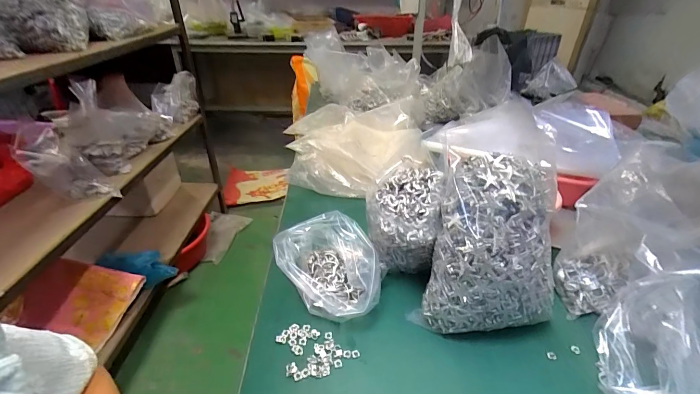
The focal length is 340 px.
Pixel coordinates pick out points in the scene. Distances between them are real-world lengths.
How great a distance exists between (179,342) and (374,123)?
3.471 ft

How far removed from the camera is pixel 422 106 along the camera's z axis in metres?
1.048

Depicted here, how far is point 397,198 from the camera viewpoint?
48.5 centimetres

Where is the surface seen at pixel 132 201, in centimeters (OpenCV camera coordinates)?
(-97.0, 2.0, 153.5)

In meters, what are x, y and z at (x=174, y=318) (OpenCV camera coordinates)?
(-0.689, 0.478, 1.347)

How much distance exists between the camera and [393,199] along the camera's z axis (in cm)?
48.6

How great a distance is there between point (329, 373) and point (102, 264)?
3.488ft

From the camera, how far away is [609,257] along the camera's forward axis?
1.745 ft

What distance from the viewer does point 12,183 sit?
96.5cm

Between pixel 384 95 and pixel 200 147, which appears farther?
pixel 200 147

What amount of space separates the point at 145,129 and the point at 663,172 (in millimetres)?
1461

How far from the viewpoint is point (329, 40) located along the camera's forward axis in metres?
1.178

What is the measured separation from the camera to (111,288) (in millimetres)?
1084

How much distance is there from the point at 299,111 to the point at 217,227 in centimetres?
72.2

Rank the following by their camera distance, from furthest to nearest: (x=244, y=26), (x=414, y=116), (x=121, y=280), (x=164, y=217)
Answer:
(x=244, y=26) → (x=164, y=217) → (x=121, y=280) → (x=414, y=116)

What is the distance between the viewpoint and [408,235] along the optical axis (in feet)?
1.496

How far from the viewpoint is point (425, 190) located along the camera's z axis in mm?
480

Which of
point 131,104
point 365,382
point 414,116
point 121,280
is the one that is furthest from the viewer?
point 131,104

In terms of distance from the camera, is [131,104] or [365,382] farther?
[131,104]

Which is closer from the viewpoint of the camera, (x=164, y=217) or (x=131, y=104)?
(x=131, y=104)

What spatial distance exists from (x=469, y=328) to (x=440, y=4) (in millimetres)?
1545

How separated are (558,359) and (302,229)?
1.223ft

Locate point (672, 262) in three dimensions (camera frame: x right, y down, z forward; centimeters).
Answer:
(41.4, 8.4, 44.2)
